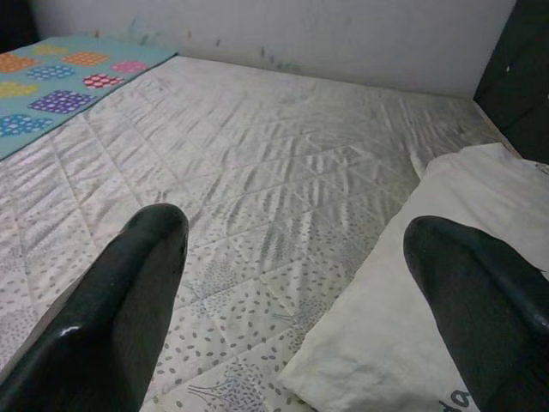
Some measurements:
camera depth of the surface at (274, 118) - 102.7 centimetres.
depth of the surface at (12, 345) - 42.5 centimetres.
the surface at (459, 165) camera depth - 62.4 centimetres.
range to the surface at (246, 390) - 41.2 centimetres.
more distant of the surface at (97, 193) / the surface at (484, 384) - The surface at (97, 193).
